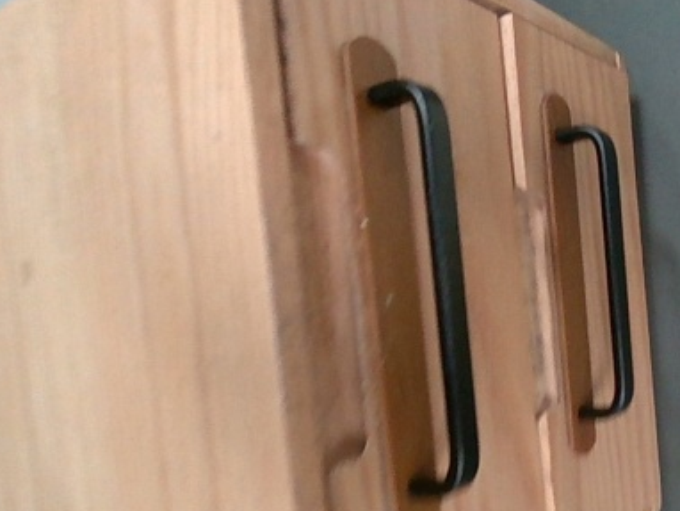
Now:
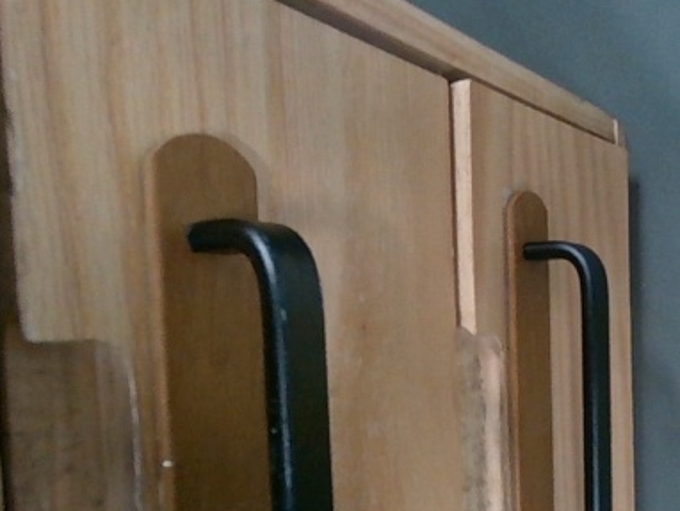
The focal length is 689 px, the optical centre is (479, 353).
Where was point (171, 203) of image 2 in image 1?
[357, 76]
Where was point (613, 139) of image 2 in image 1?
[615, 65]
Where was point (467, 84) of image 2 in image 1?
[510, 17]
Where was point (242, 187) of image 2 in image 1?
[391, 71]
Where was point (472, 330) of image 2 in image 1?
[523, 188]
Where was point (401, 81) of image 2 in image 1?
[469, 13]
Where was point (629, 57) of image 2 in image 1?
[624, 4]
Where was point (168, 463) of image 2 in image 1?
[365, 222]
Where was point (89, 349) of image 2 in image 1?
[324, 153]
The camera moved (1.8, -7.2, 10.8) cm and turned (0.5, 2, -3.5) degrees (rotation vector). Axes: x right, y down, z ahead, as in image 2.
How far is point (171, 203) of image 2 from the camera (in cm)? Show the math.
Same point in image 1: (357, 76)
Lens distortion: small
With the camera's turn undone = (357, 76) rotated by (-0.5, -2, 3.5) degrees = (350, 74)
Disparity in x = 350 - 171 = 179 px
Pixels from centre = 350 - 479 = -129 px
Depth = (focal length * move right - pixels from centre * move ahead) / disparity = (689 * 1.8 - (-129) * 10.8) / 179 = (1240.2 - (-1393.2)) / 179 = 2633.4 / 179 = 14.7 cm
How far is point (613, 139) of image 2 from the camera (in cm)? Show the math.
Same point in image 1: (615, 65)
Lens distortion: small
With the camera's turn undone = (615, 65) rotated by (-0.5, -2, 3.5) degrees = (607, 82)
Disparity in y = 82 - 139 = -57 px
Pixels from centre = 82 - 353 = -271 px
Depth = (focal length * move down - pixels from centre * move ahead) / disparity = (689 * (-7.2) - (-271) * 10.8) / (-57) = (-4960.8 - (-2926.8)) / (-57) = -2034 / (-57) = 35.7 cm
